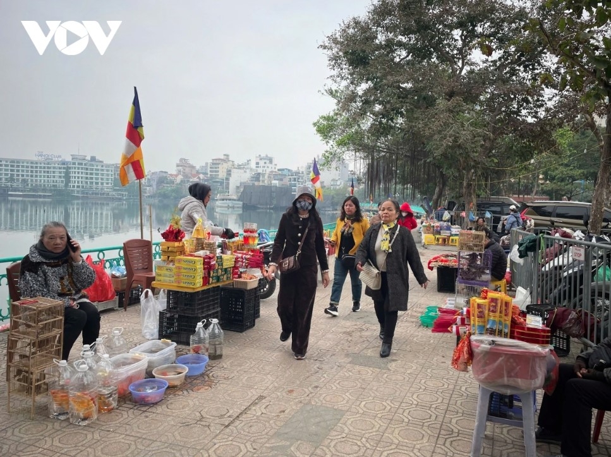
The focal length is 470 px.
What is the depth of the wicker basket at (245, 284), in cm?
589.5
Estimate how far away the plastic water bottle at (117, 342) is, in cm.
451.6
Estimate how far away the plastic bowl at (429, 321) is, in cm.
644.1
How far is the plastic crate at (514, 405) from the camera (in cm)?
324.6
